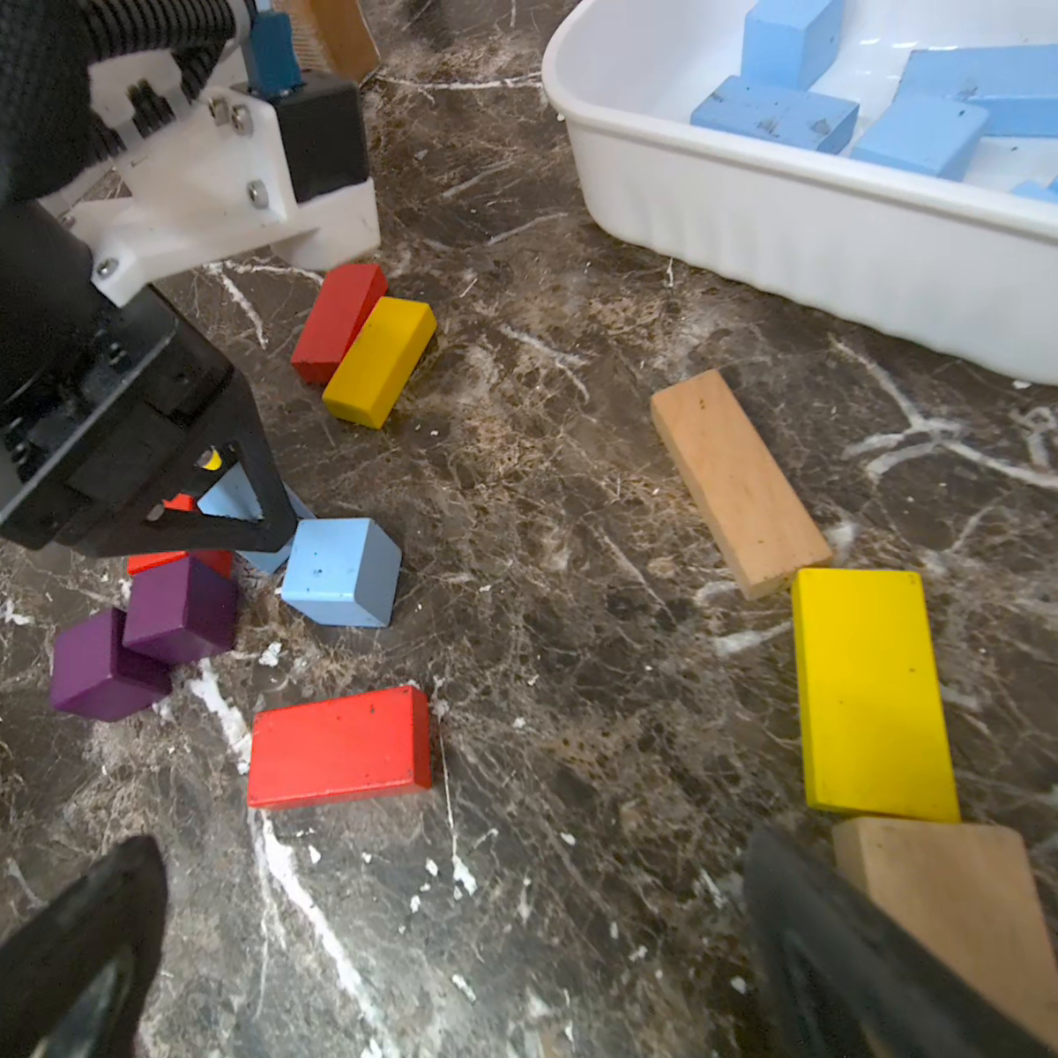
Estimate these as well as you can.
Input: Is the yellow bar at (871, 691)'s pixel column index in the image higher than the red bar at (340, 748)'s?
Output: yes
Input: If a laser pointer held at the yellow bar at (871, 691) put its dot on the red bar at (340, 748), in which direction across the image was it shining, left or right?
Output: left
